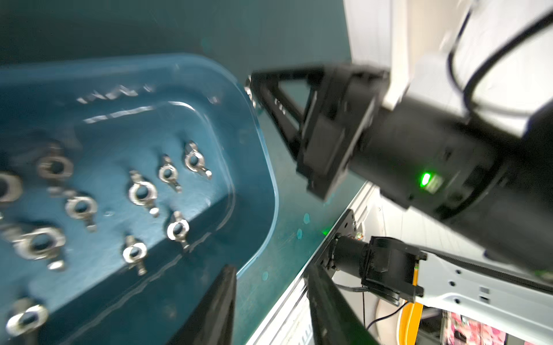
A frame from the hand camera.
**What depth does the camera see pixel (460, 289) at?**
264 mm

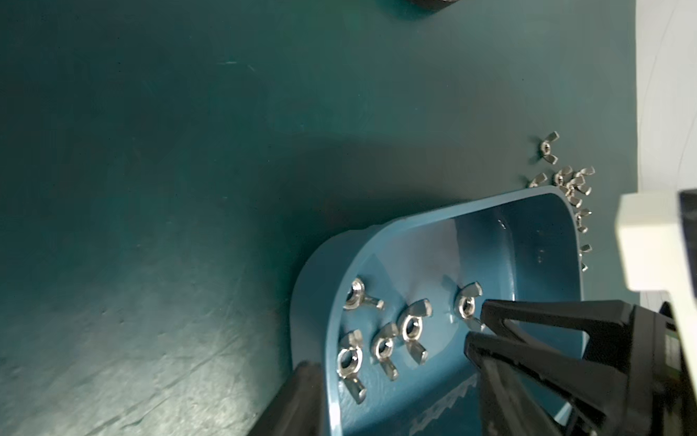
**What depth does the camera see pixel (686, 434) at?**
125 mm

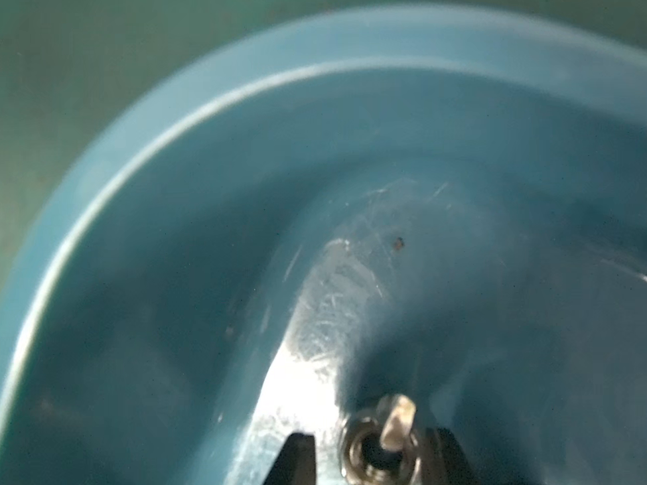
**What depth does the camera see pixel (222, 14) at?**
119 mm

